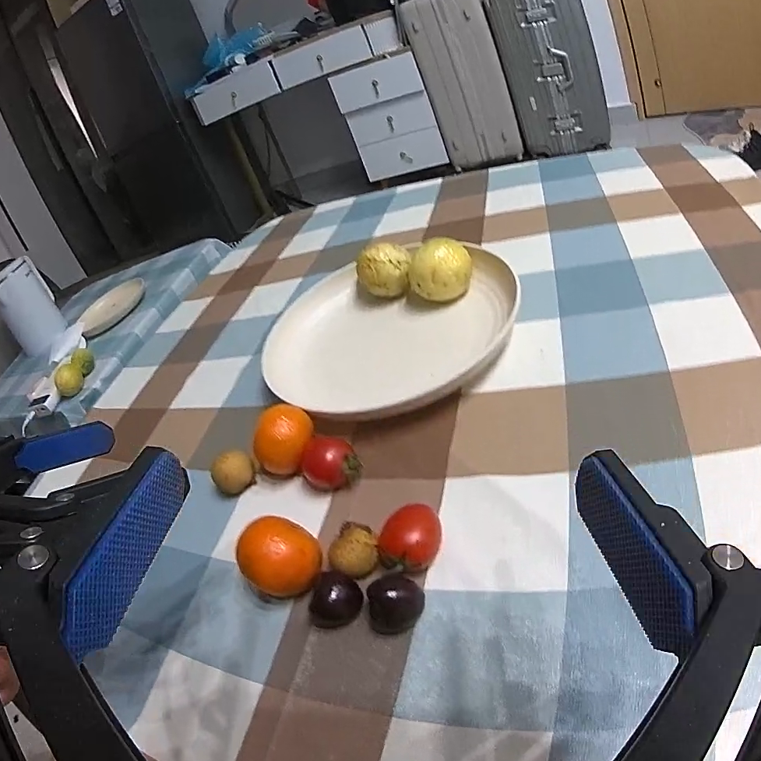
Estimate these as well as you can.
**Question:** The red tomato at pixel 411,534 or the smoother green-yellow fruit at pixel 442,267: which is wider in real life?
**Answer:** smoother green-yellow fruit

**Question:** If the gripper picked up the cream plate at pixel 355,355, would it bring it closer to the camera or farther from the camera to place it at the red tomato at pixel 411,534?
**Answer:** closer

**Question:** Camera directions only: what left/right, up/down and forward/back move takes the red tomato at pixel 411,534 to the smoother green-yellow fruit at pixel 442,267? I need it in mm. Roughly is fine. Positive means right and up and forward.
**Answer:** (32, 136, 153)

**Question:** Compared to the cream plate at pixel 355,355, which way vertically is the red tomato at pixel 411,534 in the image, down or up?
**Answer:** down

